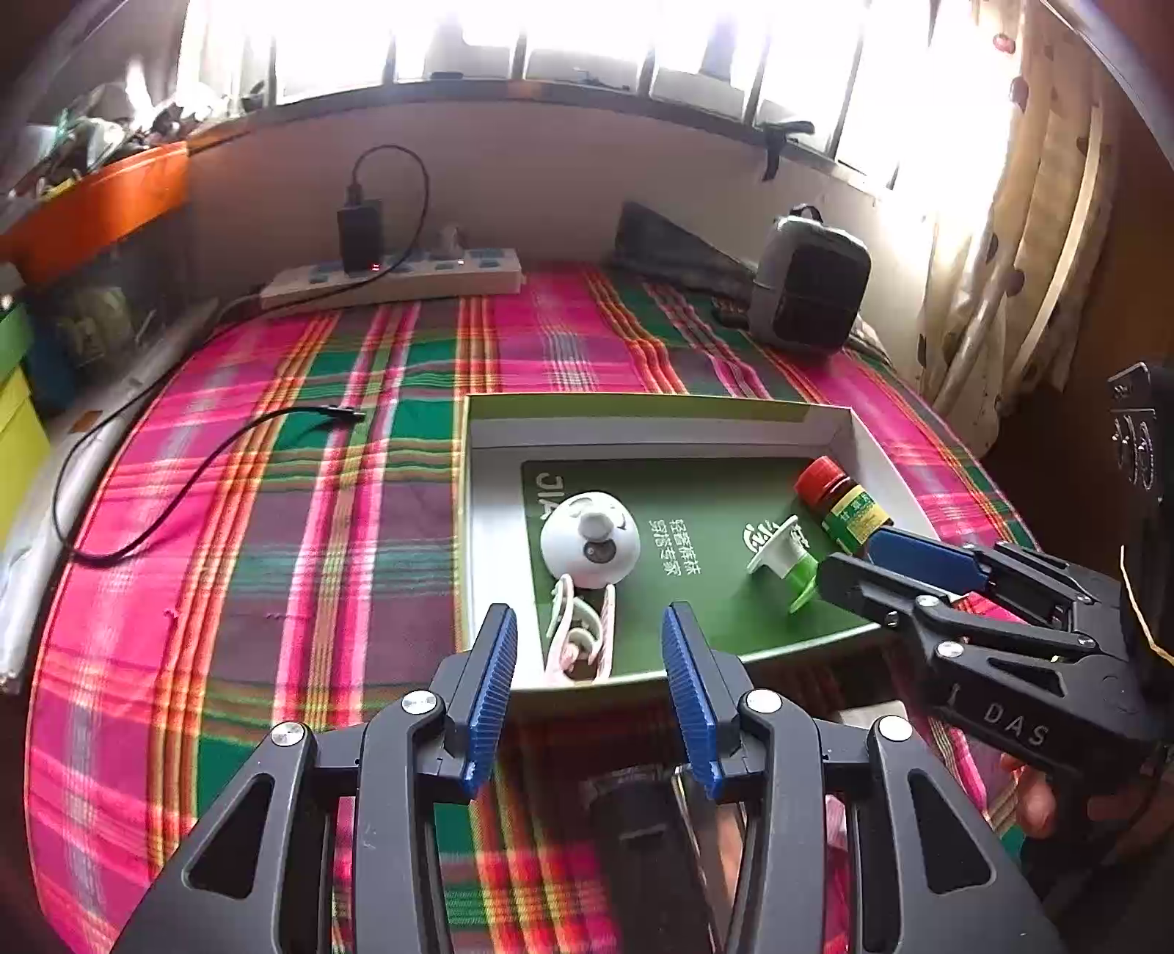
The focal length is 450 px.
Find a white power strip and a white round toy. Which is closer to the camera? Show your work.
White power strip: pixel (483, 269), depth ~ 37.0 cm
White round toy: pixel (588, 541), depth ~ 18.0 cm
Compare the depths: 18.0 < 37.0
Closer: white round toy
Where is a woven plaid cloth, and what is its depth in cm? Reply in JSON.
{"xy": [295, 588], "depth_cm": 16.5}
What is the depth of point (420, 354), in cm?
29.7
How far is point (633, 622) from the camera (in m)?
0.180
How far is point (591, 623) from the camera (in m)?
0.162
